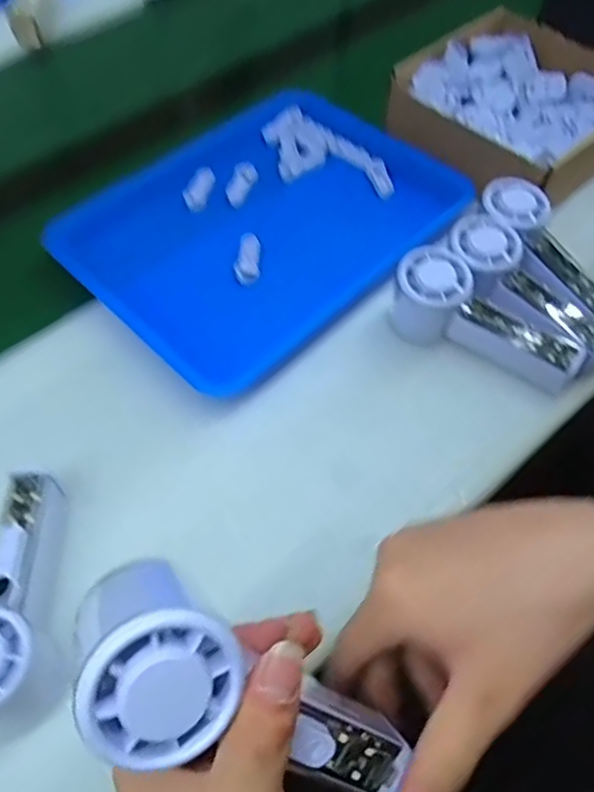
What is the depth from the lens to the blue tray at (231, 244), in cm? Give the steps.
Edge pixels: (133, 332), (379, 129)
True size parallel to the image plane ≈ 30.3 cm
Size in the image = √((379 - 133)² + (332 - 129)²) = 319 px
Focal length ≈ 610 px
Depth = focal length × true size / size in the image = 610 × 30.3 / 319 = 57.9 cm
